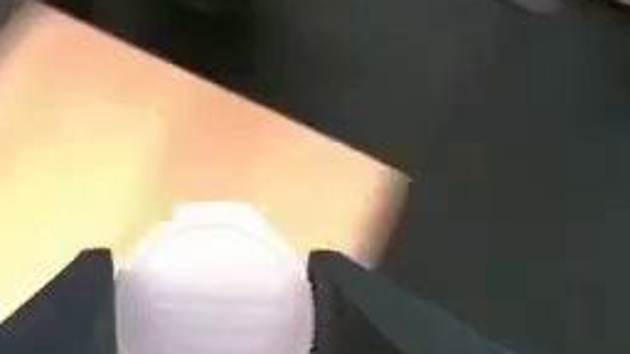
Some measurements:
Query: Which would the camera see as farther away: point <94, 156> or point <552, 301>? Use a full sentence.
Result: For point <94, 156> versus point <552, 301>, the deeper object is point <552, 301>.
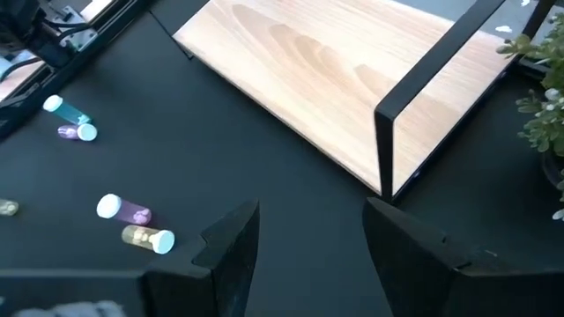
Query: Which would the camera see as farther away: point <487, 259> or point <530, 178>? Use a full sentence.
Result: For point <487, 259> versus point <530, 178>, the deeper object is point <530, 178>.
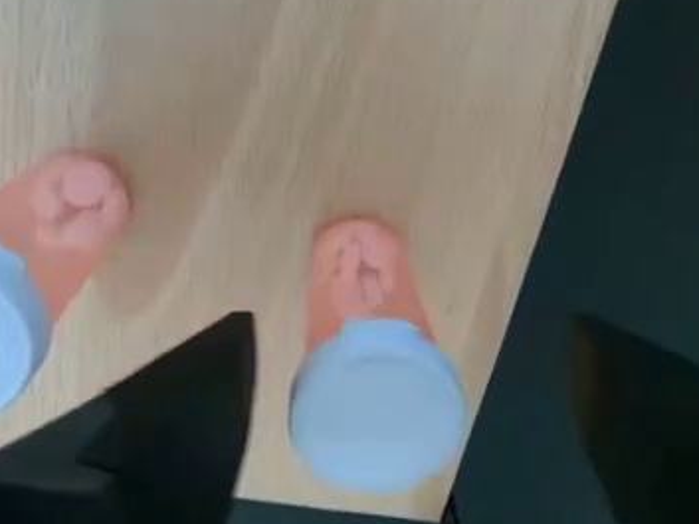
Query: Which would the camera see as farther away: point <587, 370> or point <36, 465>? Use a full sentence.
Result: For point <587, 370> versus point <36, 465>, the deeper object is point <587, 370>.
